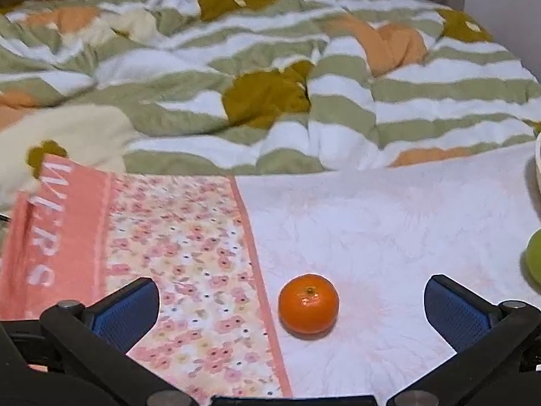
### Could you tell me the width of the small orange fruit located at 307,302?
4cm or so.

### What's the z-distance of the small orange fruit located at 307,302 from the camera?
Close to 24cm.

